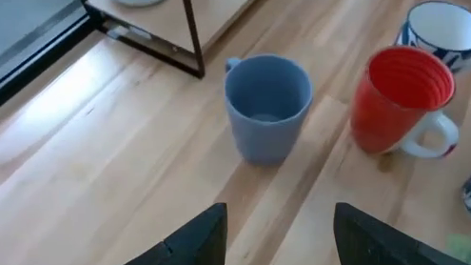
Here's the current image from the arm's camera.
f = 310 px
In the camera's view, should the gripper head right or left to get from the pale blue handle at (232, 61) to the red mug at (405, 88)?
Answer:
right
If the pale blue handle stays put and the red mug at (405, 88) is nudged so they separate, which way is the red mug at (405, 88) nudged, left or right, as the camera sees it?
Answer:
right
